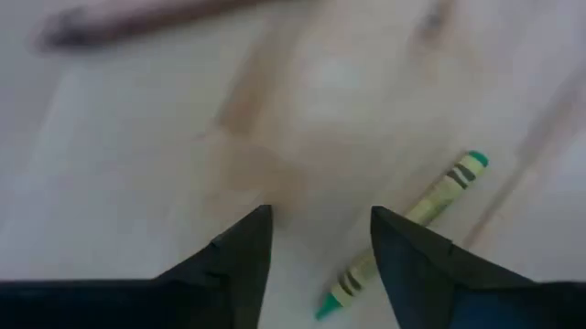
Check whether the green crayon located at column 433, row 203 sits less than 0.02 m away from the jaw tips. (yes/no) no
